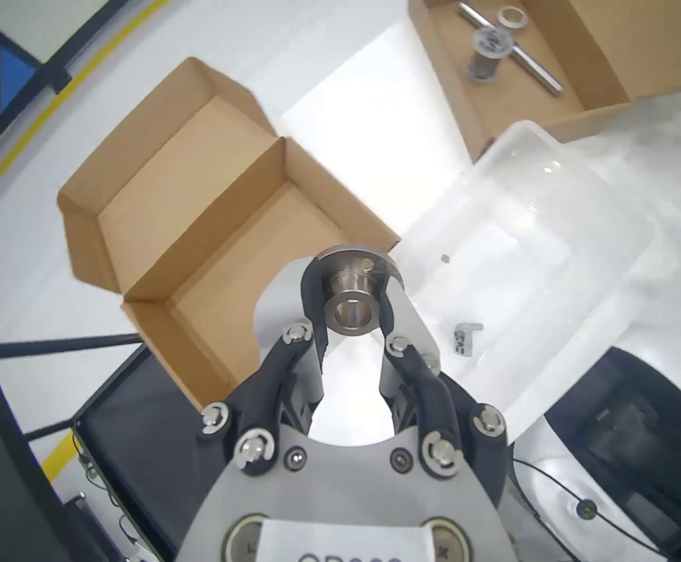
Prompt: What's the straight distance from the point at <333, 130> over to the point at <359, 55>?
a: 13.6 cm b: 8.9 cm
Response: a

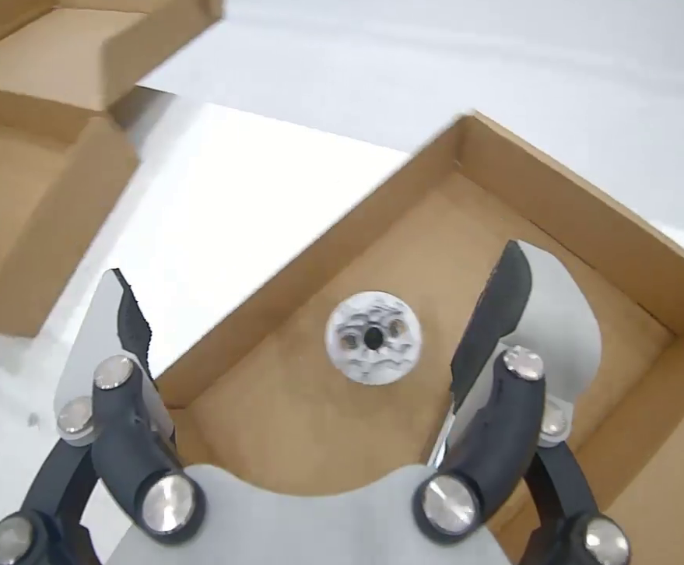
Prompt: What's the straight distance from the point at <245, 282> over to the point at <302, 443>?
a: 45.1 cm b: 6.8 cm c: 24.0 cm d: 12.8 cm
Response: d

